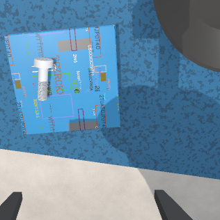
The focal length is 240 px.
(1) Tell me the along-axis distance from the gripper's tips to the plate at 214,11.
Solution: 12.8 cm
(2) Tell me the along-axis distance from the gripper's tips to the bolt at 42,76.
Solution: 9.5 cm
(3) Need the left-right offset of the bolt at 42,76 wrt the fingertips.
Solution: left 3.5 cm
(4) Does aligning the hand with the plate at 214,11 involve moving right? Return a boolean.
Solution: true
